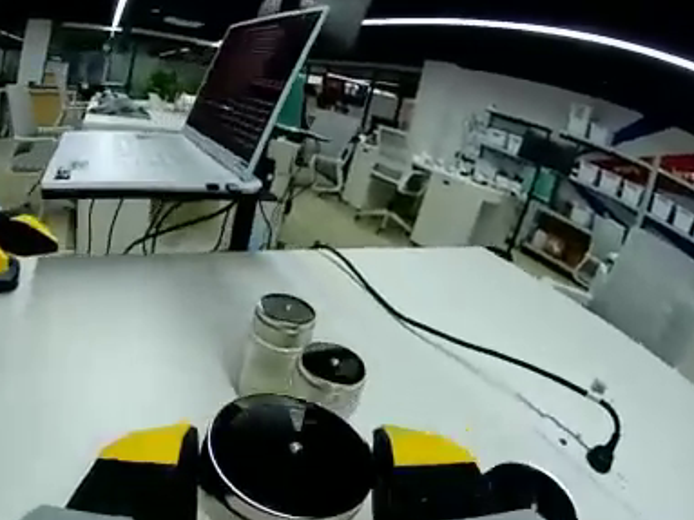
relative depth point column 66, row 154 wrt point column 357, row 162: -3.50 m.
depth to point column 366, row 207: 3.93 m.
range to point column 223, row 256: 0.53 m.
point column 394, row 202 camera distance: 3.95 m.
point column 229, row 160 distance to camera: 0.48 m.
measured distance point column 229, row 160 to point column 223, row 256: 0.14 m.
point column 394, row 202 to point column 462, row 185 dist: 0.86 m.
